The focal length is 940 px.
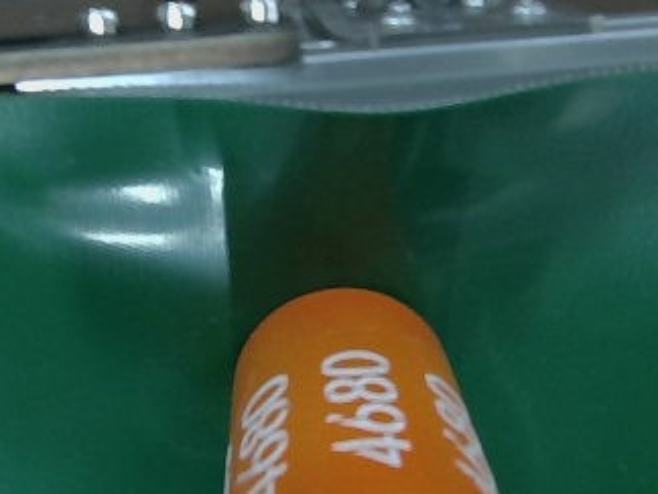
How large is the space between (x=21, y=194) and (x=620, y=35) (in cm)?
11.1

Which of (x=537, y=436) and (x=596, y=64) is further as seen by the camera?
(x=537, y=436)

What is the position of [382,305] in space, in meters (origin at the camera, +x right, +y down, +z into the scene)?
(0.010, 0.011, 0.179)

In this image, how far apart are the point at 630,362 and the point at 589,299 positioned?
18mm

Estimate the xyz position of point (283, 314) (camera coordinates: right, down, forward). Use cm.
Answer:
(-0.9, 1.3, 17.8)

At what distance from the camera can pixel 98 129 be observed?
16.4cm

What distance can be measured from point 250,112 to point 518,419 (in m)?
0.086

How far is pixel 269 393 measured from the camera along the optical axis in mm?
159

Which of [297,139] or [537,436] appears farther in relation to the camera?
[537,436]

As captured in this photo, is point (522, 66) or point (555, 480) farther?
point (555, 480)

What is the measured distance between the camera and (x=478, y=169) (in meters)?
0.177

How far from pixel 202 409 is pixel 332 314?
0.035m

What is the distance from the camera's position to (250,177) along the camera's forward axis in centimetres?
17.1

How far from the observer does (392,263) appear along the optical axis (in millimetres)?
181

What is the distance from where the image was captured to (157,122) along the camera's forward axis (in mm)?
165

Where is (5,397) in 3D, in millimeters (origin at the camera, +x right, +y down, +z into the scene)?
(-62, 29, 180)

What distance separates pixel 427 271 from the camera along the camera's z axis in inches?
7.18

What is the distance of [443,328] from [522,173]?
0.112 ft

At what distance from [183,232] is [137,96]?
0.087ft

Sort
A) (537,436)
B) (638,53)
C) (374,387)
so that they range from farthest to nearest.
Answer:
(537,436) > (638,53) > (374,387)

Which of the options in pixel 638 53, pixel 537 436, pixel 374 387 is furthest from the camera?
pixel 537 436

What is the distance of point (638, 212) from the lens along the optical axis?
0.184m

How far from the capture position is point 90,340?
0.178 m
